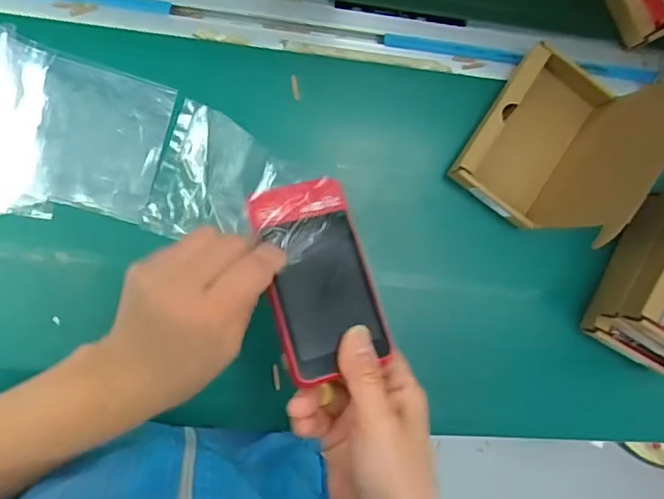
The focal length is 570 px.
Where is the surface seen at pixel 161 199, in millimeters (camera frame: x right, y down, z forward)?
(-131, -38, 437)

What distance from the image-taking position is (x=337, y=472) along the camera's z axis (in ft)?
1.047

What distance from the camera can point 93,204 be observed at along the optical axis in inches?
16.92

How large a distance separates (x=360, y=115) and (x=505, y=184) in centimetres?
14.4

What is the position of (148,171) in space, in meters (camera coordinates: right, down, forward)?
(-0.141, -0.060, 0.435)

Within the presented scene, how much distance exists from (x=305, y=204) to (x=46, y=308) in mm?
223

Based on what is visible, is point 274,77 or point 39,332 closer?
point 39,332

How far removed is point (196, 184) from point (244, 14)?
14.2cm

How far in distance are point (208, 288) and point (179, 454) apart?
11.5 cm

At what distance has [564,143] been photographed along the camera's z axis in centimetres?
48.9

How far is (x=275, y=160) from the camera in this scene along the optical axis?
18.79 inches

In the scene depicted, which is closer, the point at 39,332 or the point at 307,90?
the point at 39,332

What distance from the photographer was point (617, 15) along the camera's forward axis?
0.512 meters

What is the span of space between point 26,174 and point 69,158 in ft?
0.106

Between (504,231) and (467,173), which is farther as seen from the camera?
(504,231)

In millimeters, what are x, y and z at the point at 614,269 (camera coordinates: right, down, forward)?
(239, 17, 481)

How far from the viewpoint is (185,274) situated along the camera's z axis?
29.3 centimetres

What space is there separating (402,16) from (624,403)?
39.2 centimetres

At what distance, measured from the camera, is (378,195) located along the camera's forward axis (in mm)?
488

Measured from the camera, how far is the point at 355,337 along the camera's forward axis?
0.318 metres

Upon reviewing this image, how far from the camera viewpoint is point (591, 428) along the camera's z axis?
537mm
